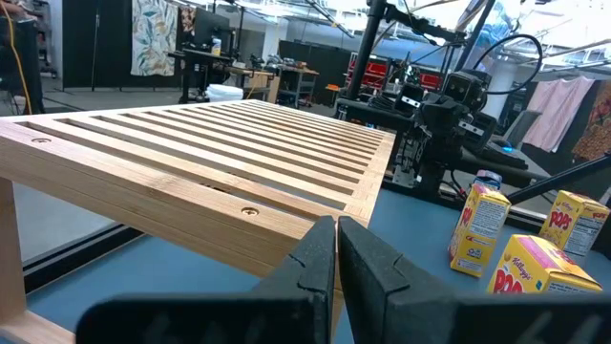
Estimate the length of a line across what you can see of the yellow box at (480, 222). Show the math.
Actual size ≈ 12.8 cm
Edge pixels: (462, 272), (492, 190)
Apparent size = √((492 - 462)² + (272 - 190)²) = 87 px
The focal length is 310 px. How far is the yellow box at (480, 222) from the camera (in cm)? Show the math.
Depth = focal length × actual size / apparent size = 310 × 12.8 / 87 = 45.6 cm
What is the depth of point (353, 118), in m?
1.221
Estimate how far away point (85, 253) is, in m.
0.330
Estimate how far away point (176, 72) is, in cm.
587.6
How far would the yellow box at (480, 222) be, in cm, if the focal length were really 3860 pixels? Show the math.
Depth = focal length × actual size / apparent size = 3860 × 12.8 / 87 = 567.9 cm
